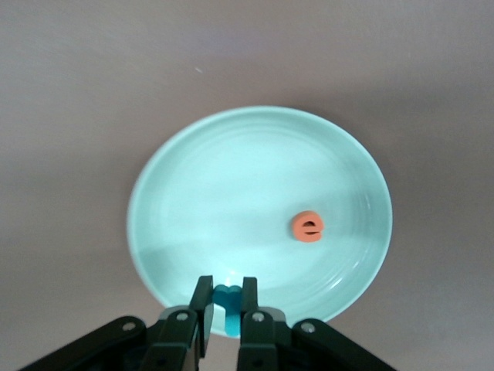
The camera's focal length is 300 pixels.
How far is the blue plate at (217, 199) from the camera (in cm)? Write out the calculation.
Real span ≈ 19.3 cm
Edges: (133, 193), (390, 231)
Apparent span = √((390 − 133)² + (231 − 193)²) = 260 px
Depth = focal length × real span ÷ apparent span = 300 × 19.3 ÷ 260 = 22.3 cm
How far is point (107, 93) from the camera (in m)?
0.212
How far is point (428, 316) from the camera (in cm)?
29.1
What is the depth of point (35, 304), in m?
0.274
